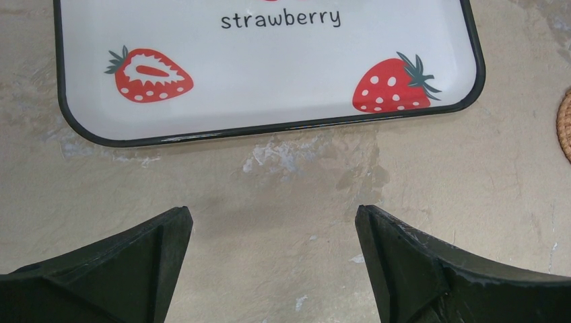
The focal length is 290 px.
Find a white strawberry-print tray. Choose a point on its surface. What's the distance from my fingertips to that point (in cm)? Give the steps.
Where the fingertips would meet: pixel (274, 213), depth ~ 14.8 cm
White strawberry-print tray: pixel (183, 70), depth ~ 23.8 cm
Ahead = object depth - fingertip depth = 23.8 - 14.8 = 9.0 cm
Right of the fingertips ~ -8.0 cm
Down from the fingertips ~ -10.2 cm
Straight-line distance = sqrt(ahead**2 + right**2 + down**2) = sqrt(9.0**2 + (-8.0)**2 + (-10.2)**2) = 15.8 cm
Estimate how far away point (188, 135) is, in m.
0.22
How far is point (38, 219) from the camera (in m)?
0.21
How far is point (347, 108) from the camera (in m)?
0.25
